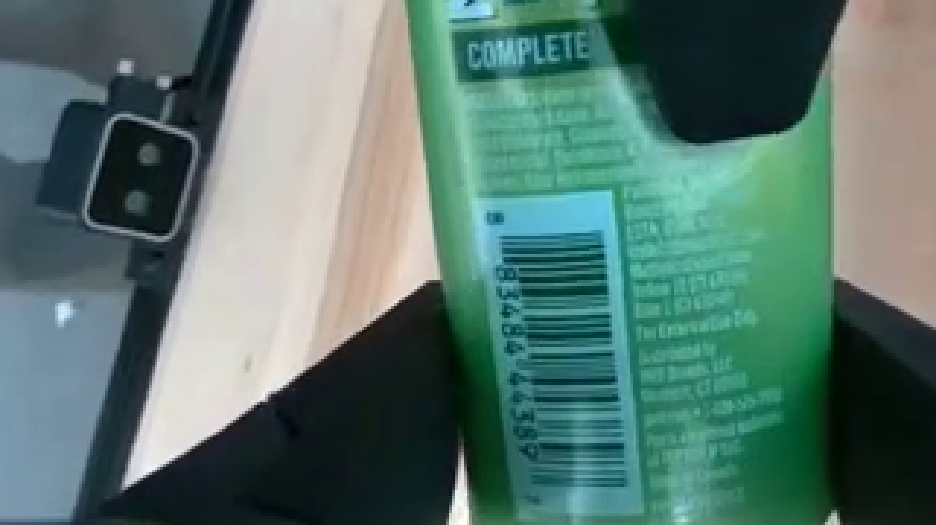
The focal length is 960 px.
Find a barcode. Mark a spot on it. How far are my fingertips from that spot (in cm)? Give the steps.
Where the fingertips would meet: pixel (652, 332), depth ≈ 10.9 cm
Barcode: pixel (549, 234), depth ≈ 8.7 cm
Forward = object depth - fingertip depth = 8.7 - 10.9 = -2.2 cm
Right of the fingertips ≈ -1.2 cm
Down from the fingertips ≈ -1.3 cm
Distance = √(forward² + right² + down²) = √((-2.2)² + (-1.2)² + (-1.3)²) = 2.8 cm
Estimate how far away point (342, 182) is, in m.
0.361
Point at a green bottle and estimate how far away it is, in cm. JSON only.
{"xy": [634, 246], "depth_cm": 8.6}
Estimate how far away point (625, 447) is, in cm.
8.9
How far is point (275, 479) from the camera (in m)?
0.064
